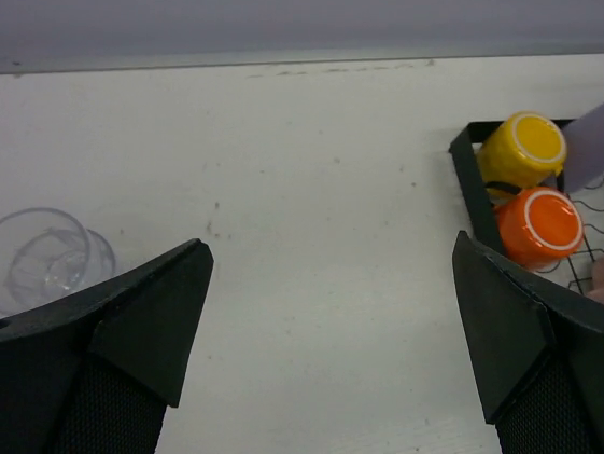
**Question:** Which direction of camera yaw, right or left, would bring the orange mug closer to the middle of the image?
**Answer:** right

**Question:** Rotating the image by a half turn, which half holds the orange mug, left or right?
**Answer:** left

